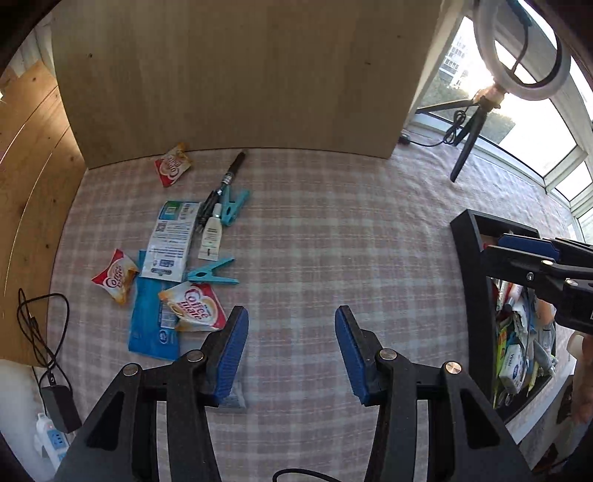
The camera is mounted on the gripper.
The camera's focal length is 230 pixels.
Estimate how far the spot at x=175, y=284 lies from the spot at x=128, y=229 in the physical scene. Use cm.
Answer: 12.2 centimeters.
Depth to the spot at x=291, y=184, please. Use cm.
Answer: 29.6 centimeters.
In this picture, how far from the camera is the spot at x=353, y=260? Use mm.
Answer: 265 millimeters.
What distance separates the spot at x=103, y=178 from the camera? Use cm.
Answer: 28.1 centimeters.
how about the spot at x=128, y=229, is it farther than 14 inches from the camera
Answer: Nope.
